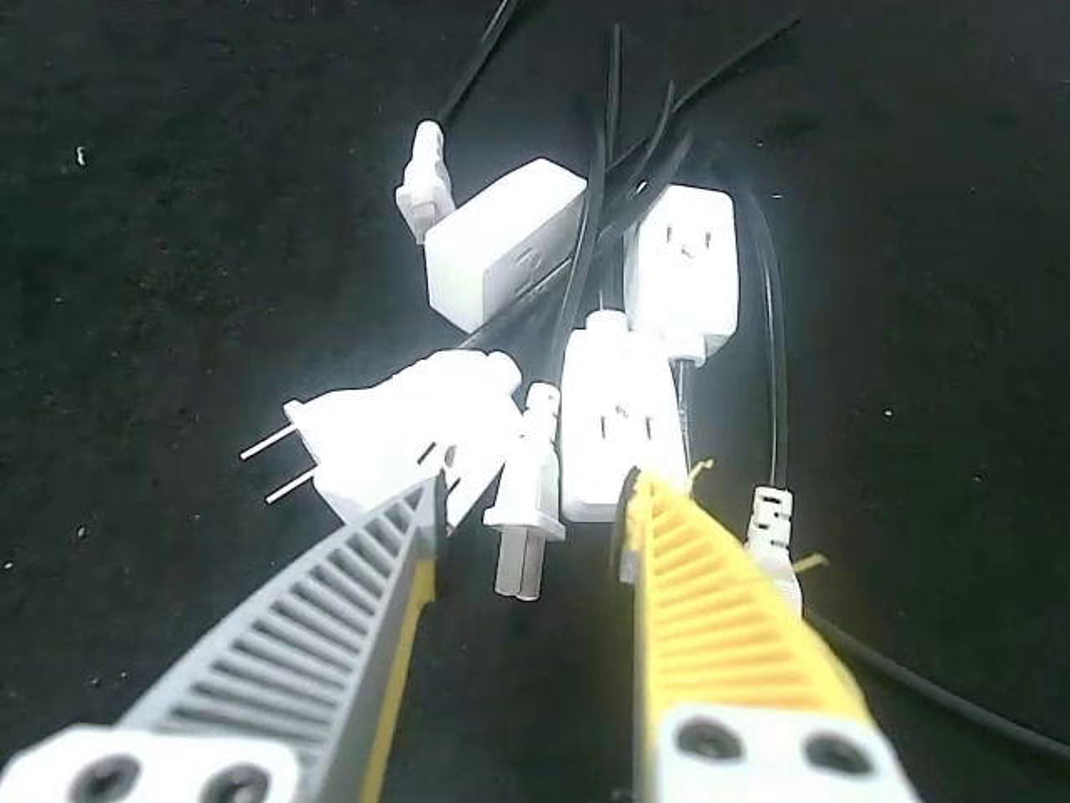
Name the side of the white rectangular plastic outlet block at pixel [681, 263] where the white adapter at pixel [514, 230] is, left or right.
=> Left.
An instruction says 'move ___ from the white rectangular plastic outlet block at pixel [681, 263] to reach the white adapter' in the camera's view. Which word would make it wrong, right or left?
=> Right.
